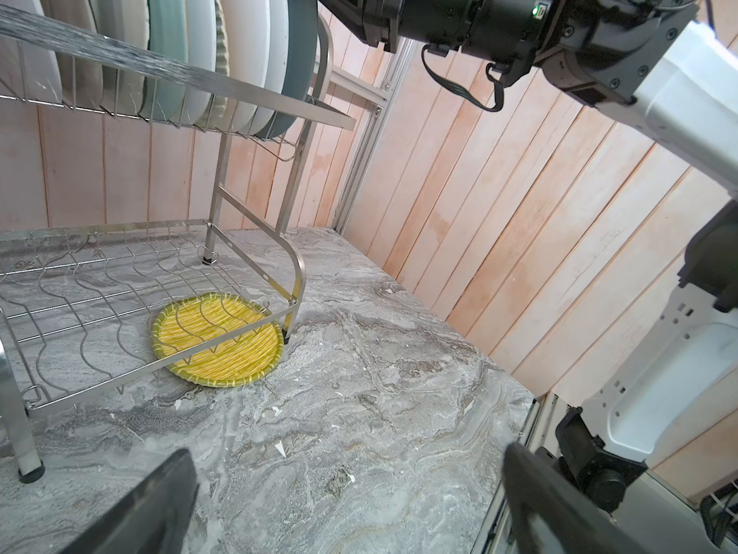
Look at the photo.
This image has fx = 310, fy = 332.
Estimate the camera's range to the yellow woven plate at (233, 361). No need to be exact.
About 16 inches
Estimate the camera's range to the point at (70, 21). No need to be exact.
About 6 inches
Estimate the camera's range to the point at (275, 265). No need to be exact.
About 27 inches
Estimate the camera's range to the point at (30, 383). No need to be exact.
About 12 inches
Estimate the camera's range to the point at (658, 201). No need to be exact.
About 25 inches
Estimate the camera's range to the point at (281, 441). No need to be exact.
About 15 inches
